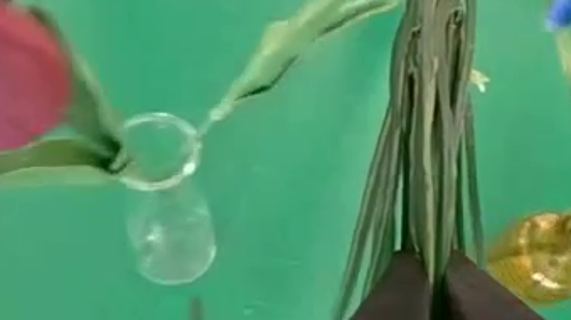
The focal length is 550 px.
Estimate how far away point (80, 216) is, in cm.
40.0
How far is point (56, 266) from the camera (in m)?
0.38
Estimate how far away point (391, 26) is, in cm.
54.9
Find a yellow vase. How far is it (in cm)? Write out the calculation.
Position in the image: (539, 263)
Edges: (524, 219), (561, 300)
Apparent size = sqrt((561 - 524)^2 + (300 - 219)^2) = 89 px
Actual size: about 6.0 cm
Distance from the camera = focal length * actual size / apparent size = 550 * 6.0 / 89 = 37.1 cm
